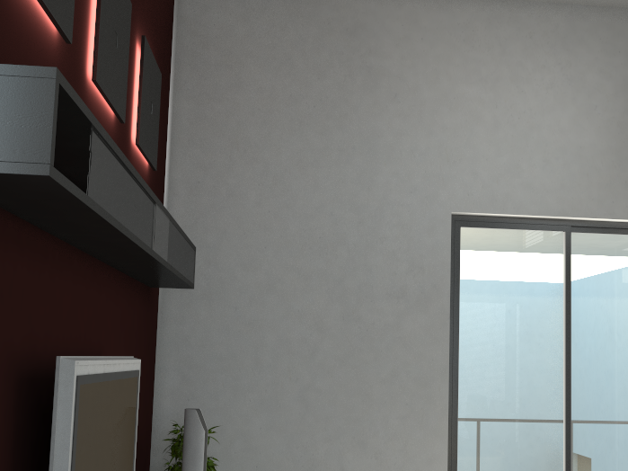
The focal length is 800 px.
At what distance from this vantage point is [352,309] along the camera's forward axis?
20.2 feet

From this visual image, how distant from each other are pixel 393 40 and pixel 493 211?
5.26ft

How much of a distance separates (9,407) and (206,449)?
2.44 meters

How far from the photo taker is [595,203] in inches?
251

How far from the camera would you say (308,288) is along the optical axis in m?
6.18

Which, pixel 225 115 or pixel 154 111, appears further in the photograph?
pixel 225 115

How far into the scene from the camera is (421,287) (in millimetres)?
6218

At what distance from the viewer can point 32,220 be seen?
295 centimetres

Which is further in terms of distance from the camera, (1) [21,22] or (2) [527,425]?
(2) [527,425]

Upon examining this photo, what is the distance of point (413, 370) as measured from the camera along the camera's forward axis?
6116mm

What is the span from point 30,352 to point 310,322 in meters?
3.26

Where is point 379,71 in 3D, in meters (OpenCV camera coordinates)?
(0.53, -1.32, 6.47)

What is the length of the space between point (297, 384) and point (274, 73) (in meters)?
2.45

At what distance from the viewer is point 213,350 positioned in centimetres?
608

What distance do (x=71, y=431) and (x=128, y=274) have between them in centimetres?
199

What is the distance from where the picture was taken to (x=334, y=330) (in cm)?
614

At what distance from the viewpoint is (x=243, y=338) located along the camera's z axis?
6102 mm

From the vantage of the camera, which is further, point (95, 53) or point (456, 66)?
point (456, 66)

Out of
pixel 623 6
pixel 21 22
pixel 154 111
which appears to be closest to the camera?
pixel 21 22

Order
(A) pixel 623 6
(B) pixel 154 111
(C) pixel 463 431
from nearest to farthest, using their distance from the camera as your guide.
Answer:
(B) pixel 154 111 → (C) pixel 463 431 → (A) pixel 623 6

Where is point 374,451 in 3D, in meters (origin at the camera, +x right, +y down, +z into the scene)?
(0.46, 1.65, 6.01)

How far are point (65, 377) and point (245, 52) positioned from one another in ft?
13.3

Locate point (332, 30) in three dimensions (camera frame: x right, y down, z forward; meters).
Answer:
(0.16, -1.65, 6.50)
